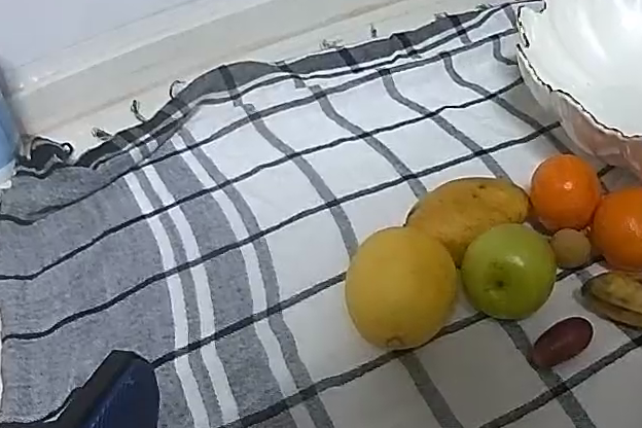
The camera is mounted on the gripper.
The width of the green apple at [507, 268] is five centimetres.
